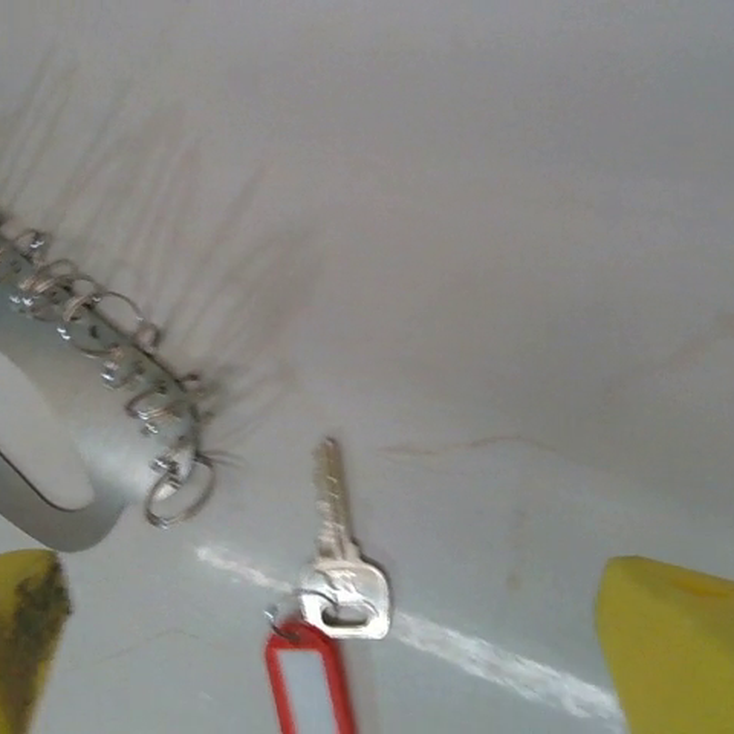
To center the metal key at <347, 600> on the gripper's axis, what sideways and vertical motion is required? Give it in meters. right by 0.005, down by 0.057
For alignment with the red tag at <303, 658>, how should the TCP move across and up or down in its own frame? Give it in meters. left by 0.007, down by 0.073
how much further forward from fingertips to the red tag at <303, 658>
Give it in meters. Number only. 0.042
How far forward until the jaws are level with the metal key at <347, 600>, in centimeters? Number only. 4.7
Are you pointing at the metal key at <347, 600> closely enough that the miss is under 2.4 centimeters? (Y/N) N
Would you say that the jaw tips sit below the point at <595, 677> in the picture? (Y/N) N
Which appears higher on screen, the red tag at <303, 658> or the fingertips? the fingertips
